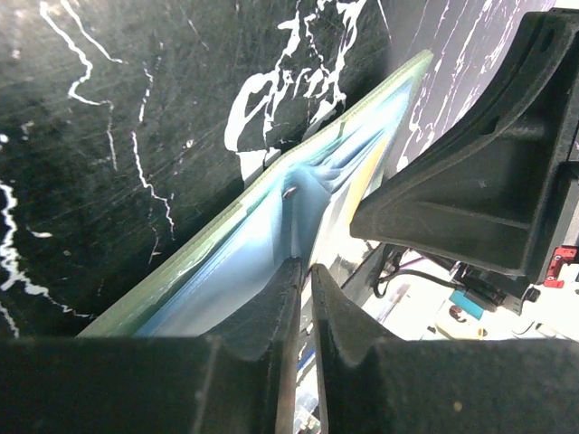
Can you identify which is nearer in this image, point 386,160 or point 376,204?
point 376,204

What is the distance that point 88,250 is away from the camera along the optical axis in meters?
0.080

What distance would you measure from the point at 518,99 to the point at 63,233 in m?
0.146

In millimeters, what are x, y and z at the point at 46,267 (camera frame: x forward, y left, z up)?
(74, 45, -9)

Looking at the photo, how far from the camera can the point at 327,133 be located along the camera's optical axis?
130 mm

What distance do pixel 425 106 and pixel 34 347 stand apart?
0.756 feet

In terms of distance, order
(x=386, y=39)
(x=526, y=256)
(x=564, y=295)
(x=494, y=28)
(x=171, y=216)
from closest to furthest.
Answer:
(x=171, y=216) → (x=386, y=39) → (x=526, y=256) → (x=494, y=28) → (x=564, y=295)

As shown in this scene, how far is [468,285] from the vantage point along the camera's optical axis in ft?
1.377

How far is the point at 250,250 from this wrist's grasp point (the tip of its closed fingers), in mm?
32

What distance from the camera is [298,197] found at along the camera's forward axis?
135mm

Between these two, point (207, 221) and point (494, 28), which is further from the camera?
point (494, 28)

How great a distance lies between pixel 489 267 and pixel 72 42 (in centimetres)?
17.2

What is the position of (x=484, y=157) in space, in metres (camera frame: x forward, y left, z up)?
(0.156, -0.080, 0.024)

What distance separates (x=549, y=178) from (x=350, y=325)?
0.359 ft

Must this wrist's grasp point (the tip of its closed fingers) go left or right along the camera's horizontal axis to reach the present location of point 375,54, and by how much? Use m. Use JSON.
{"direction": "right", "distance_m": 0.025}

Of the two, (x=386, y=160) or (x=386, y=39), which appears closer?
(x=386, y=39)

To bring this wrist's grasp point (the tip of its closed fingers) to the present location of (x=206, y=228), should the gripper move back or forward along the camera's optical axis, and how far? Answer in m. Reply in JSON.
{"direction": "back", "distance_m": 0.043}

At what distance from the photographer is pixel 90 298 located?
0.088 m

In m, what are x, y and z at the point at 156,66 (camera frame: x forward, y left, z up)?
(0.069, 0.023, 0.026)

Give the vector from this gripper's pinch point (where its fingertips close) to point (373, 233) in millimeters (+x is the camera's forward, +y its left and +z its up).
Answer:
(41, -35, 11)

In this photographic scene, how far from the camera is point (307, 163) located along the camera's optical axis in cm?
12.9

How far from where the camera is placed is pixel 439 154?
0.543 ft

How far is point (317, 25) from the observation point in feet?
0.331

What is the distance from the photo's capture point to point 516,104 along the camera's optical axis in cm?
13.6

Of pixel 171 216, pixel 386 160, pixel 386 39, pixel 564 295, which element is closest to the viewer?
pixel 171 216

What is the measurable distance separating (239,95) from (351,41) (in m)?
0.049
